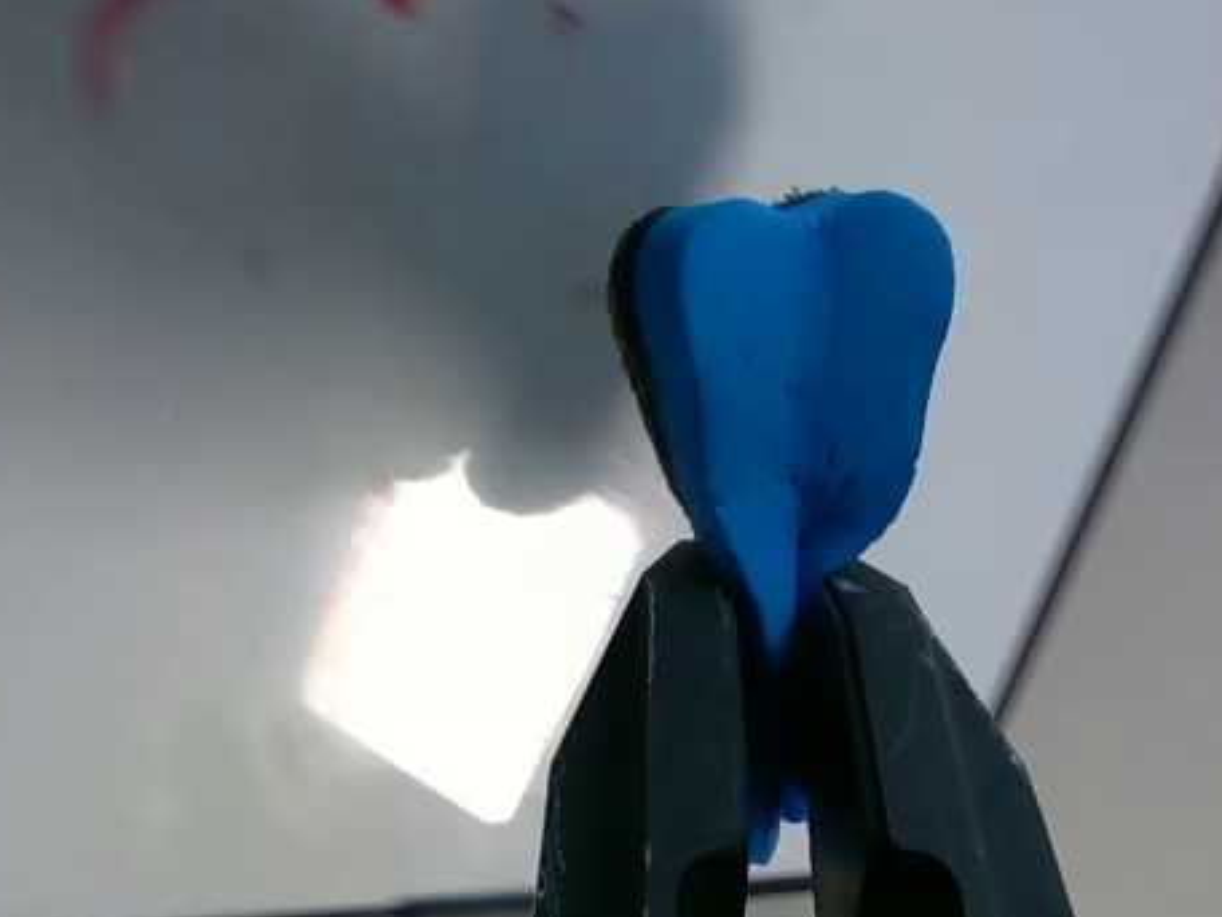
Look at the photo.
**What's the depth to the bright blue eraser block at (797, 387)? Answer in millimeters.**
approx. 110 mm

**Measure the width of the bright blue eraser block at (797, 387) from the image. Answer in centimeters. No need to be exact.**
approx. 3 cm

